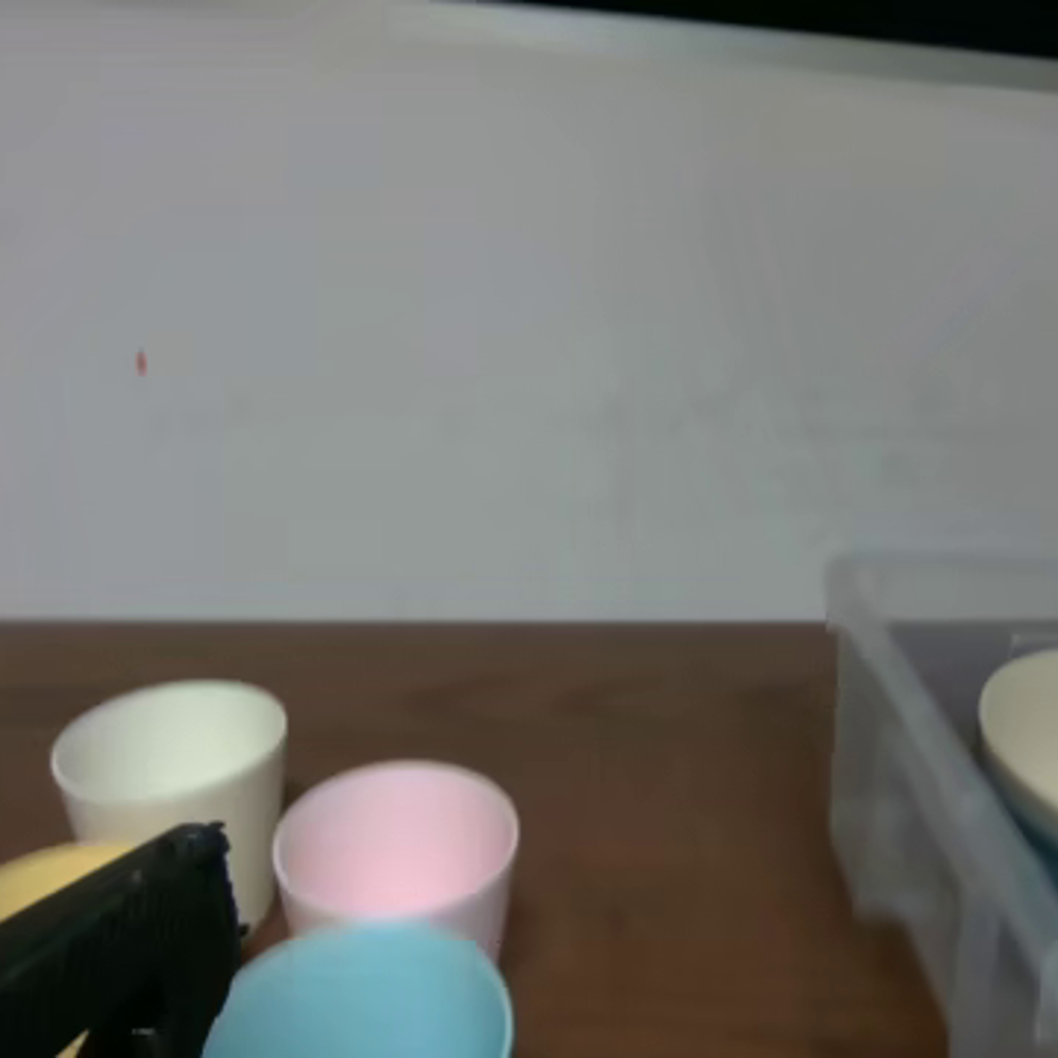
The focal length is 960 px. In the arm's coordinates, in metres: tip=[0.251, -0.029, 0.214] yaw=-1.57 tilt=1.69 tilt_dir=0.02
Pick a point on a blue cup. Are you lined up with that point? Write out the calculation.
Blue cup: at (357, 1000)
Going straight down, the gripper lands: below the picture
Error right in the picture ≈ -0.075 m
Error up in the picture ≈ 0.134 m
Picture right, in the arm's axes = (cos(yaw), sin(yaw)) = (cos(-1.57), sin(-1.57)) = (0.001, -1.000)
Picture up, in the arm's axes = (-sin(yaw), cos(yaw)) = (1.000, 0.001)
Move = error right × picture right + error up × picture up = -0.075 × (0.001, -1.000) + 0.134 × (1.000, 0.001) = (0.134, 0.075) m
Goal = tip + move = (0.251, -0.029) + (0.134, 0.075) = (0.385, 0.046) m
Distance to move = √(0.134² + 0.075²) = 0.154 m
Lined up (within 0.02 m)? 0.154 ≥ 0.02, so no
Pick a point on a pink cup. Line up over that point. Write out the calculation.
Pink cup: at (401, 850)
Going straight down, the gripper lands: below the picture
Error right in the picture ≈ -0.083 m
Error up in the picture ≈ 0.210 m
Picture right, in the arm's axes = (cos(yaw), sin(yaw)) = (cos(-1.57), sin(-1.57)) = (0.001, -1.000)
Picture up, in the arm's axes = (-sin(yaw), cos(yaw)) = (1.000, 0.001)
Move = error right × picture right + error up × picture up = -0.083 × (0.001, -1.000) + 0.210 × (1.000, 0.001) = (0.210, 0.083) m
Goal = tip + move = (0.251, -0.029) + (0.210, 0.083) = (0.461, 0.054) m
Distance to move = √(0.210² + 0.083²) = 0.226 m
Lined up already (within 0.02 m)? 0.226 ≥ 0.02, so no
